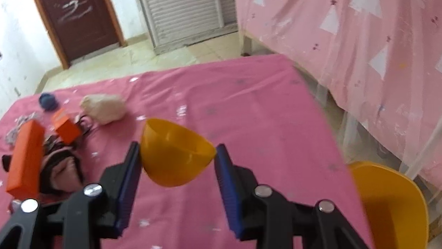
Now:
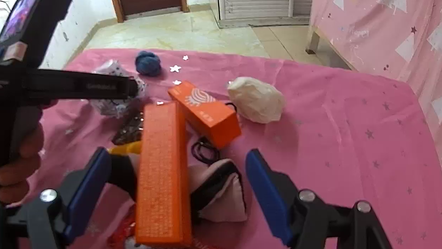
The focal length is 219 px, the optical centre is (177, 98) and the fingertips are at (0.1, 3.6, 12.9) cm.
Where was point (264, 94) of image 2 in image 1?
[96, 103]
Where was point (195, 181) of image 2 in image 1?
[41, 166]
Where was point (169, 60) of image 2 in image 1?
[63, 96]
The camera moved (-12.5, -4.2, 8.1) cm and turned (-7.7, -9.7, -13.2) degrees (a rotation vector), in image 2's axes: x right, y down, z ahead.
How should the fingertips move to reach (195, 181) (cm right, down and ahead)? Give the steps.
Match in image 1: (41, 166)
Lens distortion: too large to triangulate
Depth ~ 13.0 cm
Right of the camera ~ 1.1 cm
Down from the camera ~ 5.2 cm
Offset = (right, down, depth) - fingertips = (1.1, 5.2, 13.0) - (0.1, 3.6, 12.9) = (1.0, 1.6, 0.1) cm
Between the fingers? maybe
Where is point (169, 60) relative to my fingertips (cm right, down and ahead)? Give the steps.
Match in image 1: (63, 96)
Lens distortion: too large to triangulate
Depth ~ 31.4 cm
Right of the camera = (x - centre x) * depth / focal length = (169 - 177) * 31.4 / 219 = -1.1 cm
Down from the camera = (y - centre y) * depth / focal length = (60 - 98) * 31.4 / 219 = -5.4 cm
Offset = (right, down, depth) - fingertips = (-1.1, -5.4, 31.4) - (0.1, 3.6, 12.9) = (-1.2, -9.0, 18.5) cm
Between the fingers? no
